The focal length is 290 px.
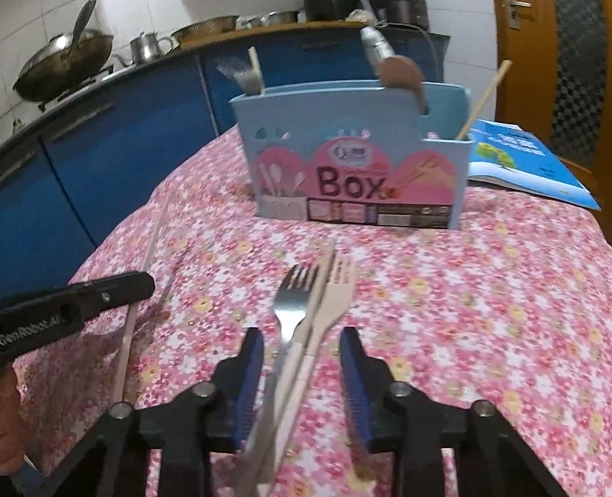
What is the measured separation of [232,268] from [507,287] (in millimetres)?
201

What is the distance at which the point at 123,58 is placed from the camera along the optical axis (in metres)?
0.687

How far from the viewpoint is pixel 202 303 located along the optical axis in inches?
7.63

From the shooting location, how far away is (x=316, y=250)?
21.9cm

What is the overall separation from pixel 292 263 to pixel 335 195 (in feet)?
0.215

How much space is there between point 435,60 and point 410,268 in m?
1.373

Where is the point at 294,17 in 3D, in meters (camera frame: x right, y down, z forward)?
(-0.038, -0.887, 0.838)

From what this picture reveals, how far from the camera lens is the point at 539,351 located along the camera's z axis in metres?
0.122

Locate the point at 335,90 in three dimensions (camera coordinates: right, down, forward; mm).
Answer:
(20, -108, 174)

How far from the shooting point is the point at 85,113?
40.2cm

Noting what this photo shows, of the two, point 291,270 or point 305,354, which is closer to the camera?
point 305,354

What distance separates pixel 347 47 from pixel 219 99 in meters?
0.472

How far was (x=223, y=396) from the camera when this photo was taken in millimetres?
76

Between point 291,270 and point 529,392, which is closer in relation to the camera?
point 529,392

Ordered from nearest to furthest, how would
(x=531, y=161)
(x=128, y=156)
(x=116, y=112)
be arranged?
1. (x=531, y=161)
2. (x=116, y=112)
3. (x=128, y=156)

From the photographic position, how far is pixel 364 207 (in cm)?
22.8

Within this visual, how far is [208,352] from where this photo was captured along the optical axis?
15.9 cm
